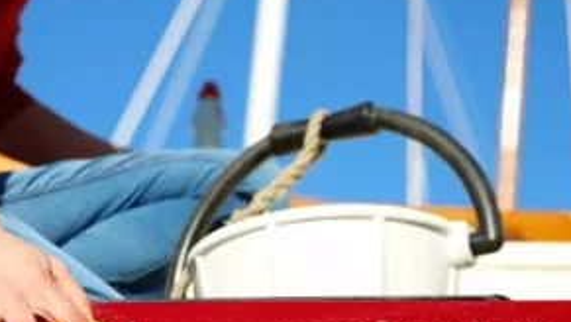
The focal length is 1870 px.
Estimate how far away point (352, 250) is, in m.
1.791
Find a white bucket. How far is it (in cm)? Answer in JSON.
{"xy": [332, 254], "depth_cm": 179.1}
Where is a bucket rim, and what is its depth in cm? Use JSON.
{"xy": [324, 213], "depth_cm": 178.3}
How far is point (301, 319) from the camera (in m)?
1.422
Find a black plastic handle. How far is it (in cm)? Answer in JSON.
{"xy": [350, 130], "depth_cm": 188.2}
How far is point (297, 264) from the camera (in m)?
1.801
